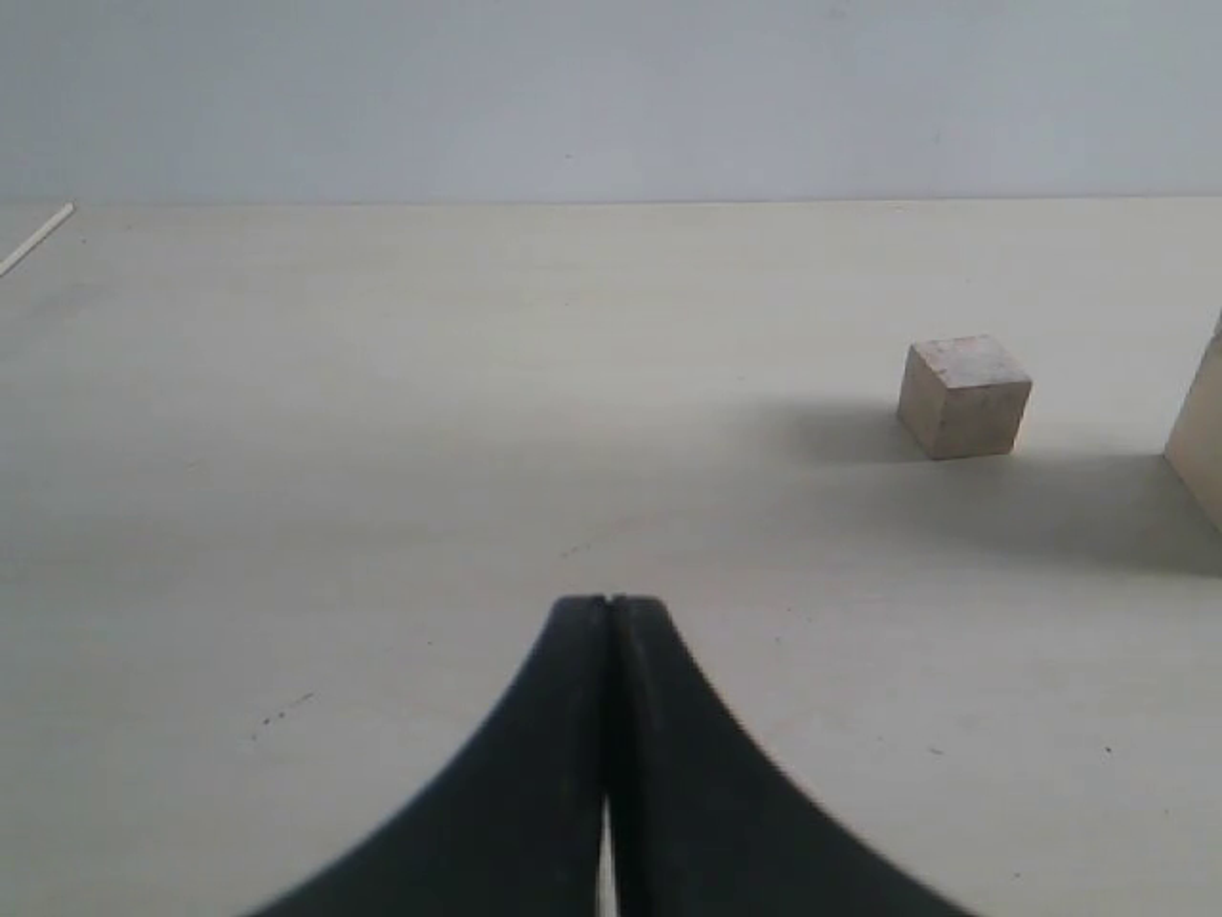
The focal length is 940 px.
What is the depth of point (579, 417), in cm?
45.8
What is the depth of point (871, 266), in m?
0.585
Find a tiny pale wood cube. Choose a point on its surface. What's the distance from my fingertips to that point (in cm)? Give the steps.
Where the fingertips would meet: at (620, 666), depth ~ 12.0 cm
Tiny pale wood cube: at (965, 390), depth ~ 40.8 cm
Ahead = object depth - fingertip depth = 40.8 - 12.0 = 28.8 cm
Right of the fingertips ~ 15.3 cm
Down from the fingertips ~ -4.3 cm
Distance = sqrt(ahead**2 + right**2 + down**2) = sqrt(28.8**2 + 15.3**2 + (-4.3)**2) = 32.9 cm
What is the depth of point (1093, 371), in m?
0.488
